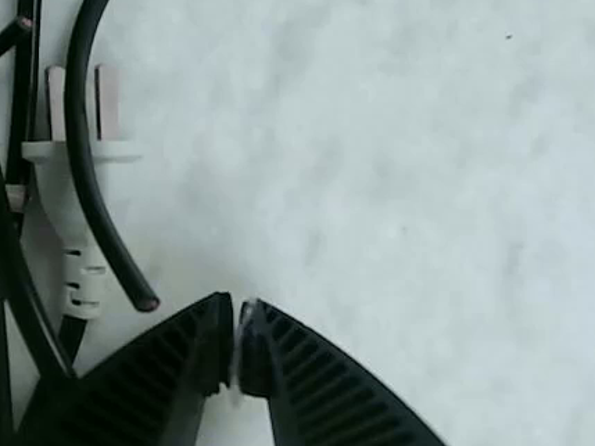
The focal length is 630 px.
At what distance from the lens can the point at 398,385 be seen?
5.44 inches

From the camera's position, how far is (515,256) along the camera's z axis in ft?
0.466

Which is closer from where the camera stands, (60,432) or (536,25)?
(60,432)

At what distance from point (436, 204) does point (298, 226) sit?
0.031 meters

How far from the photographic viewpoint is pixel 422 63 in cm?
14.6

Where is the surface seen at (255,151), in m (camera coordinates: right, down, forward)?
(-0.009, -0.016, 0.142)

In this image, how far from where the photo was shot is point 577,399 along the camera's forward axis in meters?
0.139

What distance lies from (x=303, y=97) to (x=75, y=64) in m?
0.050

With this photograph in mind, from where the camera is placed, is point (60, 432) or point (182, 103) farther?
point (182, 103)

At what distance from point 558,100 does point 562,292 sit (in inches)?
1.70

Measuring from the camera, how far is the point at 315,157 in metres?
0.142

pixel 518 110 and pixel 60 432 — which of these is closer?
pixel 60 432

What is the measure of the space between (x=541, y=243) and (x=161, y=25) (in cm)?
9.8

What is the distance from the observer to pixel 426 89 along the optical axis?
145 mm

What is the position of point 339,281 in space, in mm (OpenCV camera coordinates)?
(9, 13, 139)

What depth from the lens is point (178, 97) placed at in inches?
5.58

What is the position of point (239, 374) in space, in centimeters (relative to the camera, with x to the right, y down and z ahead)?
(-1.2, 3.1, 12.6)

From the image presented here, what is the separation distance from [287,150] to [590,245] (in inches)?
2.73

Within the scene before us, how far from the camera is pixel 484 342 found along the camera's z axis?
5.49 inches

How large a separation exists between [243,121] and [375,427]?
76mm

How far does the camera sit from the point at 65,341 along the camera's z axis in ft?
0.433
